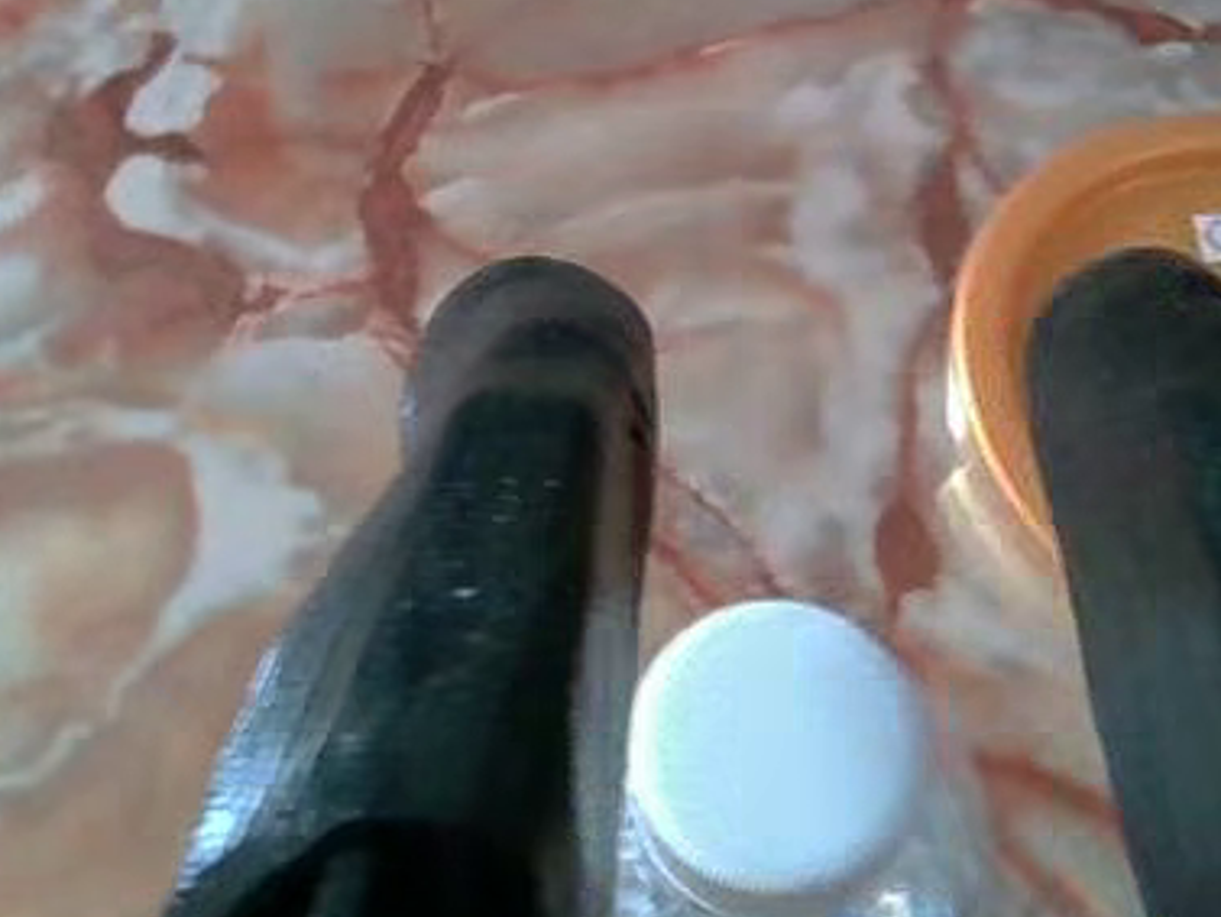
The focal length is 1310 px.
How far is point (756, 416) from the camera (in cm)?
30.9
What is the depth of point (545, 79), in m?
0.373
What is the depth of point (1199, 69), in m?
0.382
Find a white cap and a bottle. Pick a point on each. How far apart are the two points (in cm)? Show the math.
White cap: pixel (782, 737), depth ≈ 13.0 cm
Bottle: pixel (801, 866), depth ≈ 12.5 cm
Difference across the image ≈ 1.1 cm
Depth difference = 13.0 − 12.5 = 0.5 cm
Straight-line distance = √(difference across the image² + depth difference²) = √(1.1² + 0.5²) = 1.2 cm
